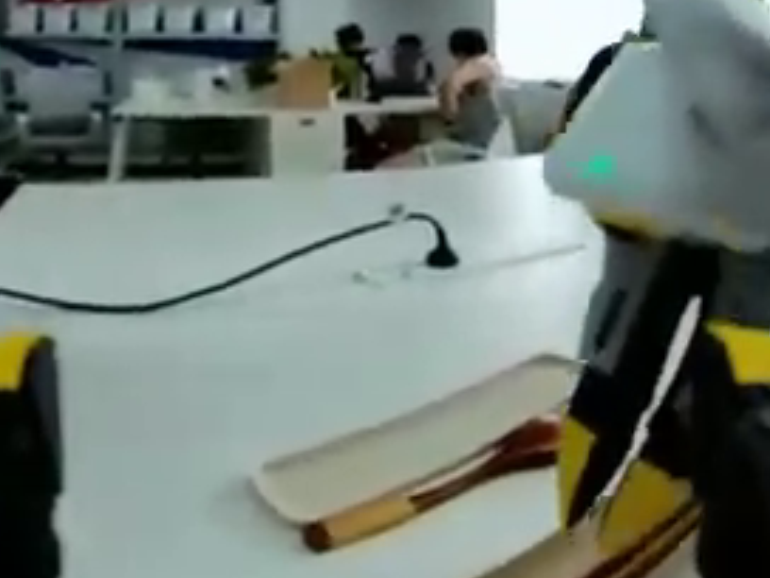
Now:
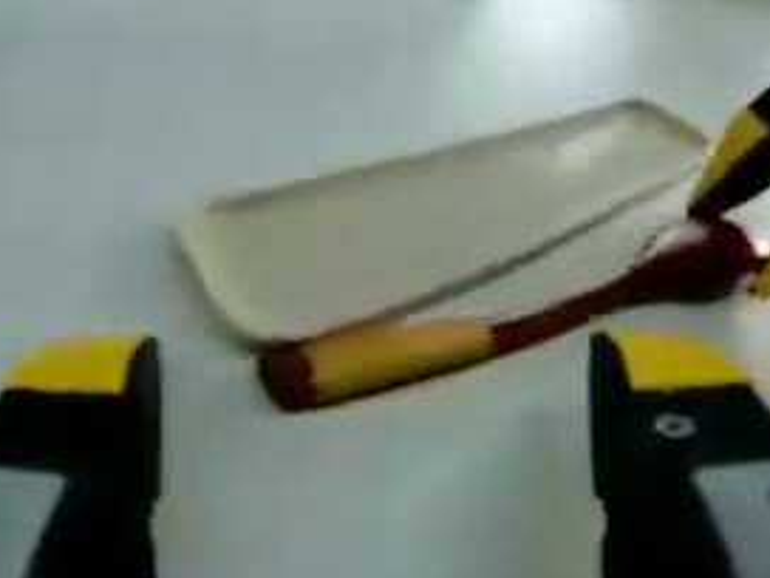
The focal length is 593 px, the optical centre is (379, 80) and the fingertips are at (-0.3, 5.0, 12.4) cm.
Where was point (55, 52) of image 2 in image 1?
[150, 381]
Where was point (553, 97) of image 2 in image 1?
[486, 364]
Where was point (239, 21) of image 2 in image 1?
[269, 347]
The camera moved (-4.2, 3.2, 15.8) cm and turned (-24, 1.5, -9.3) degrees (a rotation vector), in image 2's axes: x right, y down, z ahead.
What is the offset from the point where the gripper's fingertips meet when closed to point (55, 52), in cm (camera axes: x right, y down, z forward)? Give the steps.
In image 1: (150, 381)
Lens distortion: too large to triangulate
Depth ≈ 24.1 cm
Right of the camera ≈ -14.8 cm
Down from the camera ≈ -1.3 cm
From the fingertips = (right, down, depth) - fingertips = (-14.8, -1.3, 24.1) - (-0.3, 5.0, 12.4) = (-14.5, -6.3, 11.7) cm
Would the fingertips close on that exact spot? no
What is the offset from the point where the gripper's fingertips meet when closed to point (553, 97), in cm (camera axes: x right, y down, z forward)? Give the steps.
In image 1: (486, 364)
Lens distortion: large, but it mostly cancels out here
Corrected for the turn = (486, 364) rotated by (24, -1.5, 9.3) degrees = (437, 107)
Disparity in x = 437 - 553 = -116 px
Pixels from centre = 437 - 379 = 58 px
Depth = (focal length * move right - pixels from centre * move ahead) / disparity = (593 * (-4.2) - 58 * 15.8) / (-116) = (-2490.6 - 916.4) / (-116) = -3407 / (-116) = 29.4 cm
Right of the camera ≈ 8.9 cm
Down from the camera ≈ 0.9 cm
From the fingertips = (right, down, depth) - fingertips = (8.9, 0.9, 29.4) - (-0.3, 5.0, 12.4) = (9.2, -4.1, 17.0) cm
Would the fingertips close on that exact spot? no
